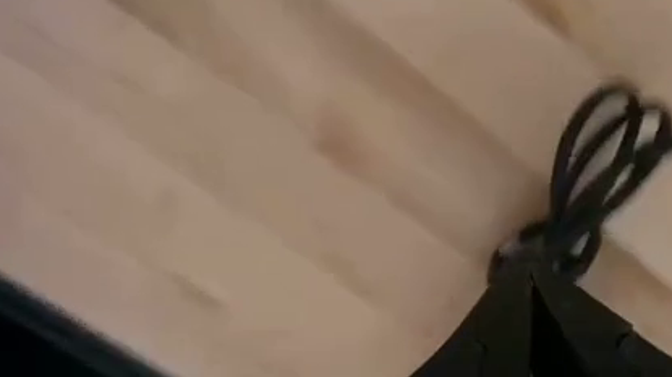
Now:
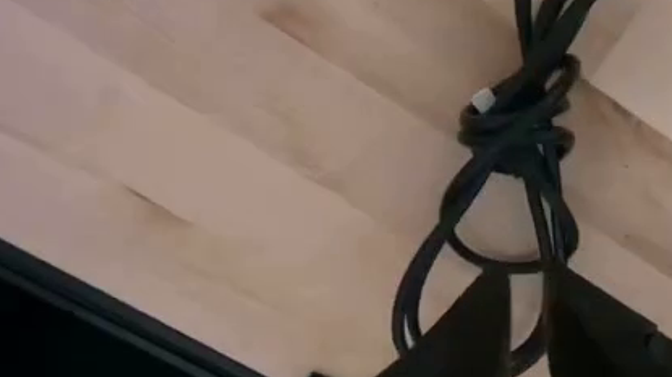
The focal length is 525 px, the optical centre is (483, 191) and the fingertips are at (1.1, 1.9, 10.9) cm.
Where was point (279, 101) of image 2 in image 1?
[322, 218]
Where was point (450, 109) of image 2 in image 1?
[478, 241]
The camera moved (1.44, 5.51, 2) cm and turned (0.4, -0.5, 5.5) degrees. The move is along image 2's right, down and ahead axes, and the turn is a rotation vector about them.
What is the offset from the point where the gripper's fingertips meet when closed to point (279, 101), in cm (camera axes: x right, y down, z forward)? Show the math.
In image 1: (322, 218)
Lens distortion: small
With the camera's turn undone = (322, 218) rotated by (-0.4, 0.5, -5.5) degrees = (330, 237)
Parallax in y = 237 − 101 = 136 px
Pixels from centre = 237 − 191 = 46 px
Depth = (focal length × move down − pixels from centre × move ahead) ÷ parallax = (525 × 5.51 − 46 × 2) ÷ 136 = (2892.75 − 92) ÷ 136 = 2800.75 ÷ 136 = 20.6 cm
Right of the camera = (x − centre x) × depth ÷ focal length = (279 − 483) × 20.6 ÷ 525 = -8.0 cm
Down from the camera = (y − centre y) × depth ÷ focal length = (101 − 191) × 20.6 ÷ 525 = -3.5 cm
From the fingertips = (right, down, depth) − fingertips = (-8.0, -3.5, 20.6) − (1.1, 1.9, 10.9) = (-9.1, -5.4, 9.7) cm
Between the fingers? no
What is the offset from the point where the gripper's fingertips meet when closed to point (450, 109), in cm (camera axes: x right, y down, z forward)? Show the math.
In image 1: (478, 241)
Lens distortion: small
With the camera's turn undone = (478, 241) rotated by (-0.4, 0.5, -5.5) degrees = (488, 245)
Parallax in y = 245 − 109 = 136 px
Pixels from centre = 245 − 191 = 54 px
Depth = (focal length × move down − pixels from centre × move ahead) ÷ parallax = (525 × 5.51 − 54 × 2) ÷ 136 = (2892.75 − 108) ÷ 136 = 2784.75 ÷ 136 = 20.5 cm
Right of the camera = (x − centre x) × depth ÷ focal length = (450 − 483) × 20.5 ÷ 525 = -1.3 cm
Down from the camera = (y − centre y) × depth ÷ focal length = (109 − 191) × 20.5 ÷ 525 = -3.2 cm
From the fingertips = (right, down, depth) − fingertips = (-1.3, -3.2, 20.5) − (1.1, 1.9, 10.9) = (-2.4, -5.1, 9.6) cm
Between the fingers? no
